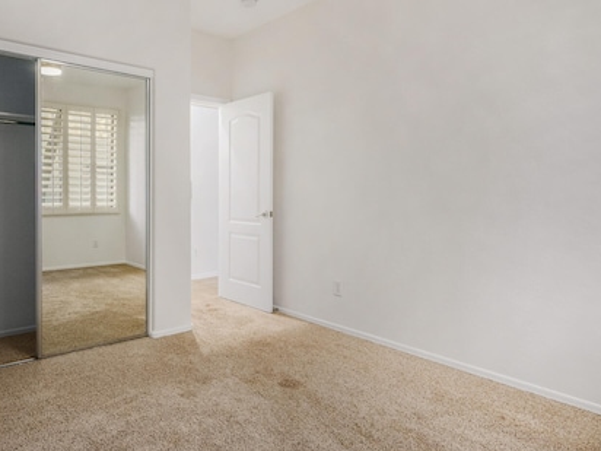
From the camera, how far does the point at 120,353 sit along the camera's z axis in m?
3.06

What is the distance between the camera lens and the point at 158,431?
2115 millimetres

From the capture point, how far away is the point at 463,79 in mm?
3049

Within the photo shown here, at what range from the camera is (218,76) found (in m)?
4.59

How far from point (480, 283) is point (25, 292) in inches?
136

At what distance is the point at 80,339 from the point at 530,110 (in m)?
3.42

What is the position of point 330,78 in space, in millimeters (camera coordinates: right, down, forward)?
(249, -1317, 3823)

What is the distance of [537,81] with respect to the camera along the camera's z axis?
276cm

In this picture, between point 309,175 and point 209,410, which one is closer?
point 209,410

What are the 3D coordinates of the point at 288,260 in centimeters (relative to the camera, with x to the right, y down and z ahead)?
(-15, 34, 430)

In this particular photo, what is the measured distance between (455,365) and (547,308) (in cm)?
72

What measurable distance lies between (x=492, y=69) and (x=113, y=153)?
2722mm

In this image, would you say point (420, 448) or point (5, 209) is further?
point (5, 209)

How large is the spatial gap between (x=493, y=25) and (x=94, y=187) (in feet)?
9.75

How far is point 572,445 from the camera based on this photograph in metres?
2.33

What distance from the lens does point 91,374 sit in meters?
2.68

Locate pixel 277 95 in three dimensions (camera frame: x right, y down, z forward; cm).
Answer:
(-24, -132, 428)

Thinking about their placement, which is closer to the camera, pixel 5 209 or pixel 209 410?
pixel 209 410

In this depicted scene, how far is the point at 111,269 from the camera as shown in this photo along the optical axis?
10.6ft

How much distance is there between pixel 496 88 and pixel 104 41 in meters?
2.76

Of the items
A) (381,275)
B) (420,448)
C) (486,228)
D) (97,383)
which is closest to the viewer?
(420,448)

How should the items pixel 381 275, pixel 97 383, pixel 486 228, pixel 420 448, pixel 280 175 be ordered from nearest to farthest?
pixel 420 448 → pixel 97 383 → pixel 486 228 → pixel 381 275 → pixel 280 175

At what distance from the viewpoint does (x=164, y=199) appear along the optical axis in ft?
11.2
